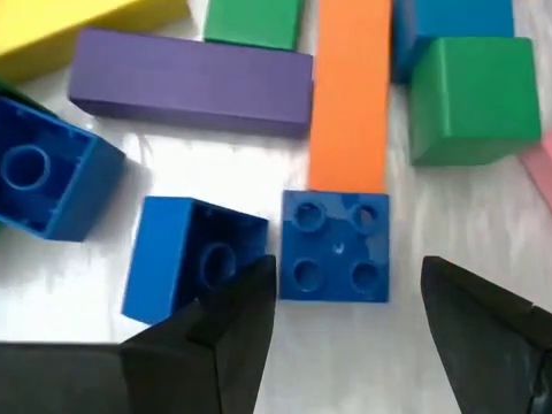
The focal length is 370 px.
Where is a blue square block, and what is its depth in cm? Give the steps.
Location: (336, 222)
Endpoints: (333, 301), (336, 193)
Apparent span = sqrt((336 - 333)^2 + (301 - 193)^2) = 108 px
Actual span ≈ 3.2 cm
Depth = focal length * actual span / apparent span = 370 * 3.2 / 108 = 11.0 cm
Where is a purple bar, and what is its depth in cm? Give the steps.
Location: (182, 82)
Endpoints: (72, 69), (311, 97)
Apparent span = sqrt((311 - 72)^2 + (97 - 69)^2) = 241 px
Actual span ≈ 7.6 cm
Depth = focal length * actual span / apparent span = 370 * 7.6 / 241 = 11.7 cm
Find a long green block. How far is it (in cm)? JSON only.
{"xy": [474, 96], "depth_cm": 10.5}
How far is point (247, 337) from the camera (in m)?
0.08
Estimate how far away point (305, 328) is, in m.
0.12
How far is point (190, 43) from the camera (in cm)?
11.9
